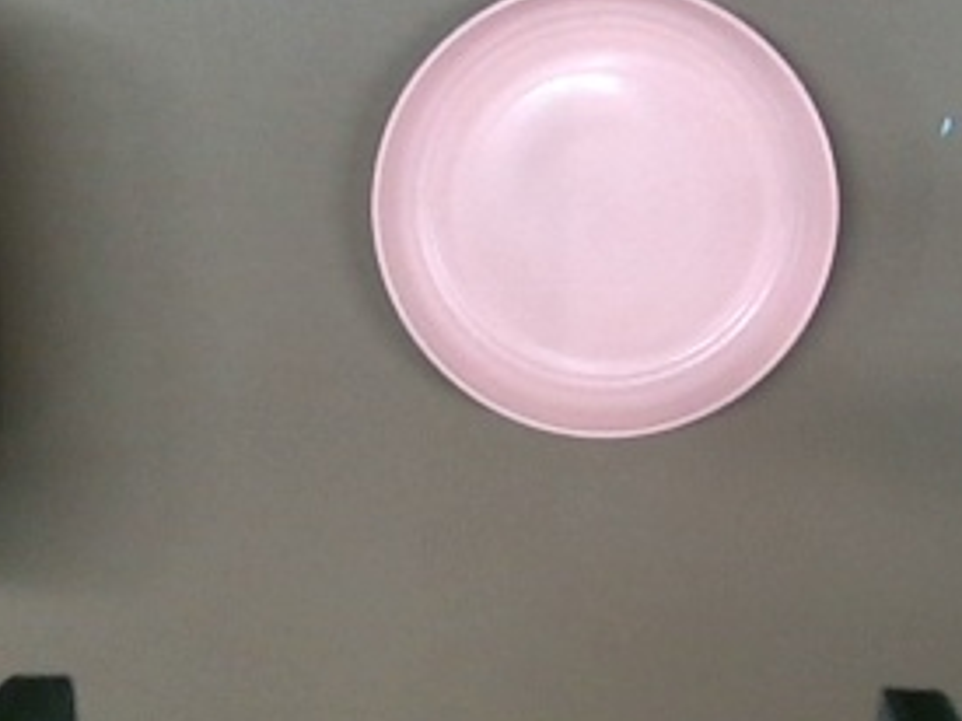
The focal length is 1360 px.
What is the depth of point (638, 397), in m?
0.607
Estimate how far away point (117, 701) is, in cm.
65.3
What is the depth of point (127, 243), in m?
0.610
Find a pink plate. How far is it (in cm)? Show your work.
Position in the image: (606, 211)
Endpoints: (372, 206), (841, 206)
Apparent size = 841 − 372 = 469 px
Actual size ≈ 20.3 cm
Distance from the camera = focal length × actual size ÷ apparent size = 1360 × 20.3 ÷ 469 = 58.9 cm
